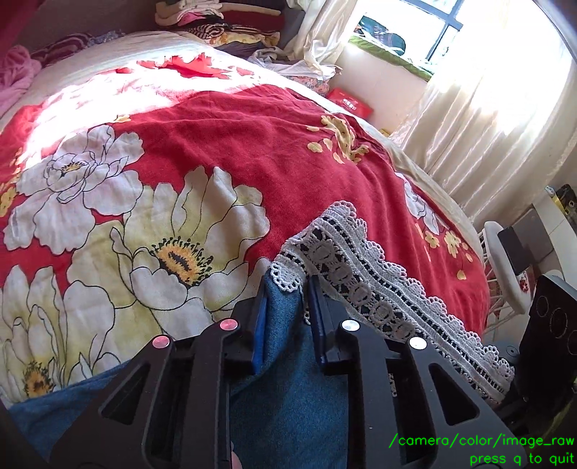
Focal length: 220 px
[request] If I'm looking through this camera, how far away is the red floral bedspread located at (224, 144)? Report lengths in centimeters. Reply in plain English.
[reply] The distance from the camera to the red floral bedspread located at (224, 144) comes out to 19.0 cm.
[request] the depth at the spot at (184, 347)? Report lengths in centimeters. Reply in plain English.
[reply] The camera is separated from the spot at (184, 347) by 6.7 cm.
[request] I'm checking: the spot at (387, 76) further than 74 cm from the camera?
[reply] yes
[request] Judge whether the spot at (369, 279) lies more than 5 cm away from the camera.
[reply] yes
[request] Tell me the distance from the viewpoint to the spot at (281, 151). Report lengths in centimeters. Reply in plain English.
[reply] Along the camera's viewing axis, the spot at (281, 151) is 20.1 cm out.
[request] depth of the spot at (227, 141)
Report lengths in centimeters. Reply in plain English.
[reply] The depth of the spot at (227, 141) is 19.4 cm.
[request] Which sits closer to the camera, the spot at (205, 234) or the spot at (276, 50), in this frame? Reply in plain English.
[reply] When the spot at (205, 234) and the spot at (276, 50) are compared by distance to the camera, the closer is the spot at (205, 234).
